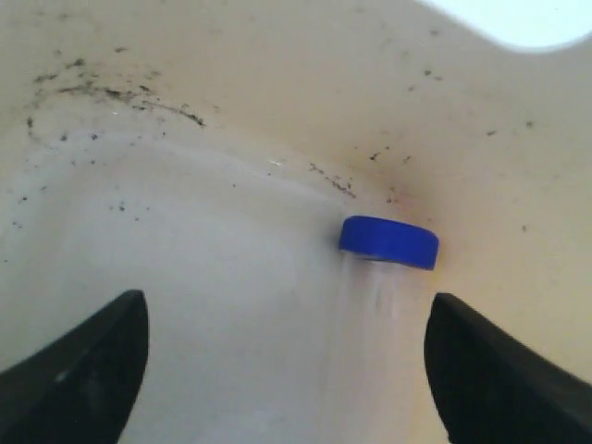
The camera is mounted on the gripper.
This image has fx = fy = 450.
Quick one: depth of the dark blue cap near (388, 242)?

6.1 in.

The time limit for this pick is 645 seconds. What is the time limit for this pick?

The time limit for this pick is 645 seconds.

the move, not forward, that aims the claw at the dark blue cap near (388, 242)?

Right by 1.3 in / up by 0.2 in.

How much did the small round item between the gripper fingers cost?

The photo can't show what it cost, so I can't tell.

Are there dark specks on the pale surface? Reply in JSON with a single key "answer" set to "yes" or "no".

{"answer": "yes"}

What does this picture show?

A small, round blue object sits on a pale, shiny surface with dark specks scattered on it, with two dark gripper fingers at the bottom corners and part of something white at the top.

